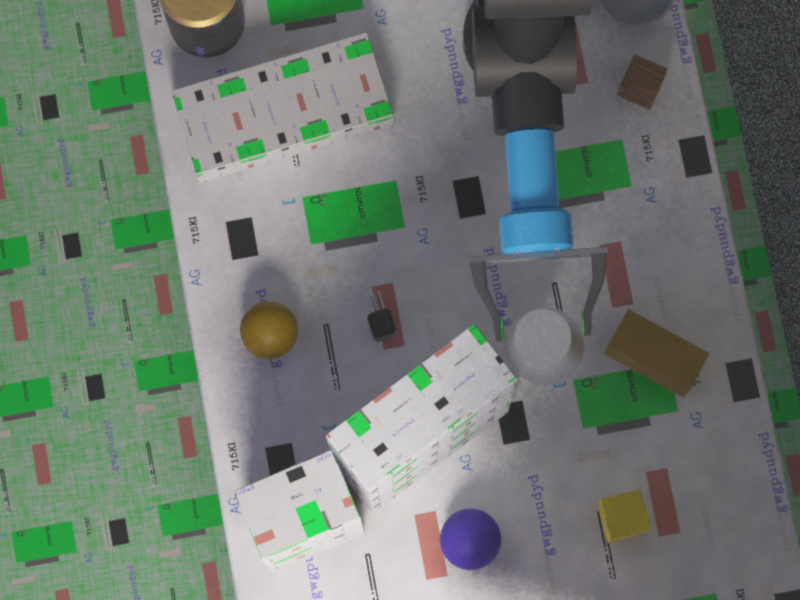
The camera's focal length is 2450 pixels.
Quick one: depth of the block @ <656, 353>? Use meters.

2.26 meters.

The block @ <656, 353> from the plug @ <380, 321>, distance? Use meters.

0.26 meters.

what depth is the plug @ <380, 321> at
Use meters.

2.28 meters.

Determine the additional camera distance of the spot at <28, 109> over the spot at <364, 77>. Use meters.

0.72 meters.

How much is the distance from the spot at <515, 220> to the box @ <299, 512>? Use meters.

0.31 meters.

